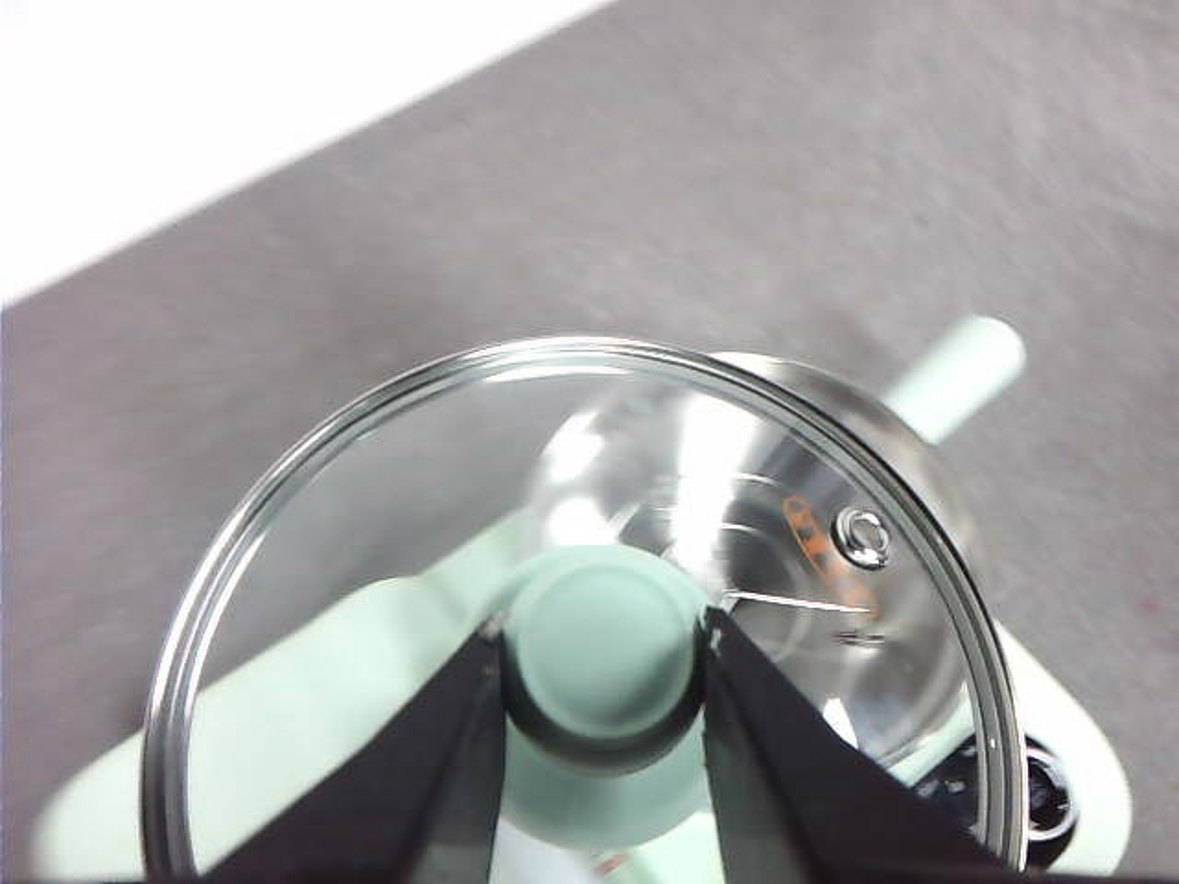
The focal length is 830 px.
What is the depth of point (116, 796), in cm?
30.0
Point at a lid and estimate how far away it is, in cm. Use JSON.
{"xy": [583, 488], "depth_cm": 19.4}
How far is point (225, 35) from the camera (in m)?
0.46
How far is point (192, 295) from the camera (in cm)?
50.1
